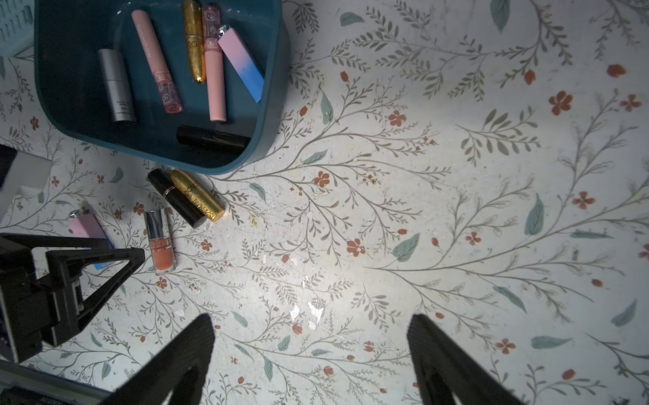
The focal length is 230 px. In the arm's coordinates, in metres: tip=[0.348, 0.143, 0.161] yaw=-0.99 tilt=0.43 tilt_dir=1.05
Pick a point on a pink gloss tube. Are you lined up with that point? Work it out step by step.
Pink gloss tube: pixel (140, 17)
Where the gripper would land: (345, 238)
Error right in the image ≈ -0.215 m
Error up in the image ≈ 0.216 m
Image right, in the arm's axes = (cos(yaw), sin(yaw)) = (cos(-0.99), sin(-0.99)) = (0.549, -0.836)
Image up, in the arm's axes = (-sin(yaw), cos(yaw)) = (0.836, 0.549)
Move = error right × image right + error up × image up = -0.215 × (0.549, -0.836) + 0.216 × (0.836, 0.549) = (0.063, 0.298) m
New position = tip + move = (0.348, 0.143) + (0.063, 0.298) = (0.411, 0.441) m
Length of the move = √(0.063² + 0.298²) = 0.305 m
Lined up (within 0.02 m)? 0.305 ≥ 0.02, so no
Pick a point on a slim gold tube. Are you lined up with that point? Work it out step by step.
Slim gold tube: pixel (186, 183)
Where the gripper would land: (345, 238)
Error right in the image ≈ -0.177 m
Error up in the image ≈ 0.053 m
Image right, in the arm's axes = (cos(yaw), sin(yaw)) = (cos(-0.99), sin(-0.99)) = (0.549, -0.836)
Image up, in the arm's axes = (-sin(yaw), cos(yaw)) = (0.836, 0.549)
Move = error right × image right + error up × image up = -0.177 × (0.549, -0.836) + 0.053 × (0.836, 0.549) = (-0.053, 0.177) m
New position = tip + move = (0.348, 0.143) + (-0.053, 0.177) = (0.295, 0.320) m
Length of the move = √((-0.053)² + 0.177²) = 0.185 m
Lined up (within 0.02 m)? 0.185 ≥ 0.02, so no
